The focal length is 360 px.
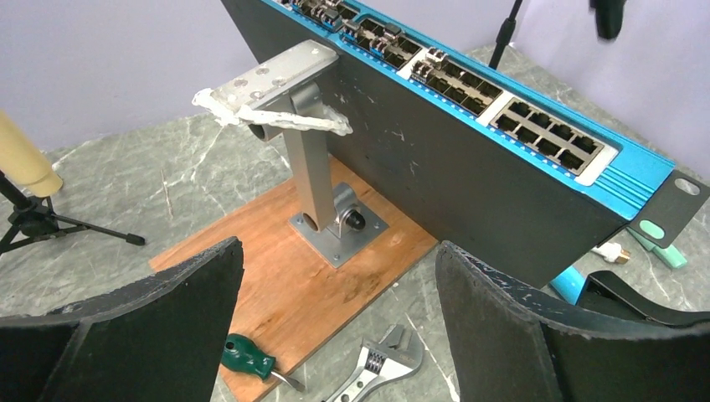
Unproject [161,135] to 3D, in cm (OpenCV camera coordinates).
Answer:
(-33.1, -11.7, 61.5)

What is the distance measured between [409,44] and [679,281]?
1.677 ft

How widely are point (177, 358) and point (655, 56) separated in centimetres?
88.2

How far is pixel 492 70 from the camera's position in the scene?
23.6 cm

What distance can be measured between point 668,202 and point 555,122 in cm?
7.0

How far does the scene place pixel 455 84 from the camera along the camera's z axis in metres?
0.239

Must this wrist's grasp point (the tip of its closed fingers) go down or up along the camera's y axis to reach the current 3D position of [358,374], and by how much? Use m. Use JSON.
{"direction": "down", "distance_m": 0.165}

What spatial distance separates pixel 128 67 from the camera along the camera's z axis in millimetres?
557

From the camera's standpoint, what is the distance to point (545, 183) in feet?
0.692

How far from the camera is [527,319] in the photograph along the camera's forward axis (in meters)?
0.073

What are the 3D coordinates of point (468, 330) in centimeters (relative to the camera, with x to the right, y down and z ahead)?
(3.4, 3.8, 10.7)

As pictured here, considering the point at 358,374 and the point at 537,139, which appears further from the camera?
the point at 358,374

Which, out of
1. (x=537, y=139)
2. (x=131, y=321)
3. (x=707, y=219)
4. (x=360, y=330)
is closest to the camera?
(x=131, y=321)

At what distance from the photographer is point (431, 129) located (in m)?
0.266

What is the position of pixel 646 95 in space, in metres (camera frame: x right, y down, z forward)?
(0.566, -0.208, 0.690)

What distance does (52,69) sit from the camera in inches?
20.23

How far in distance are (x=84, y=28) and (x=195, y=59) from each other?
0.149 m

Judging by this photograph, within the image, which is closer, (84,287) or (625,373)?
(625,373)

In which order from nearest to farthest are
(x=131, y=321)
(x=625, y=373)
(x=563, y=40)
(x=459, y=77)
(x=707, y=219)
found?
(x=625, y=373) < (x=131, y=321) < (x=459, y=77) < (x=707, y=219) < (x=563, y=40)

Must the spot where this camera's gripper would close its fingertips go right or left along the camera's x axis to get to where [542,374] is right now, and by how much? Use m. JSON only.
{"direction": "right", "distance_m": 0.041}

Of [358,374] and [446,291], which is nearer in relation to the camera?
[446,291]

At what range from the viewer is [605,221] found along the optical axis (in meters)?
0.195

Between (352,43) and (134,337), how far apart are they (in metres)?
0.254

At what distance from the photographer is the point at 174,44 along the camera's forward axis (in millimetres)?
565

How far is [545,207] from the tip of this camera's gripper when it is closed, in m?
0.153

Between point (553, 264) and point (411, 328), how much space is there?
7.72 inches

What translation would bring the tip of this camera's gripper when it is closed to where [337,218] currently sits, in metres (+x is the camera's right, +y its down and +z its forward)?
(-0.014, 0.001, 0.300)
